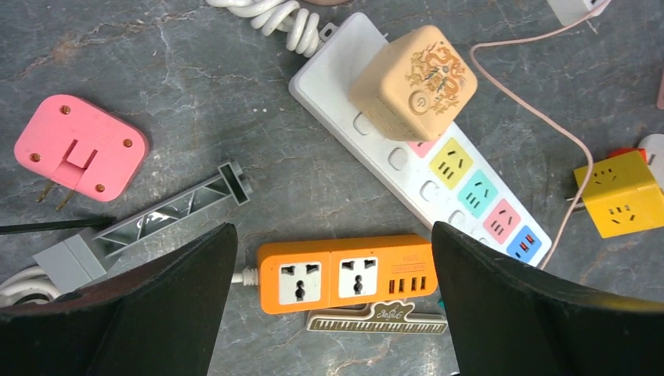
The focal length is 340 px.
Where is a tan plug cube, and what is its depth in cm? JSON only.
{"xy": [413, 89], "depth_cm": 20.7}
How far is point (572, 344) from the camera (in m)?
0.061
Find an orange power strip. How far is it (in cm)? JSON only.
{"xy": [319, 274], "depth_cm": 27.2}
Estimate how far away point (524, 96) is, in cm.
34.5
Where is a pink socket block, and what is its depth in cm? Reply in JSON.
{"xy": [84, 149], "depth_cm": 22.1}
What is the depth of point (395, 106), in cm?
20.7
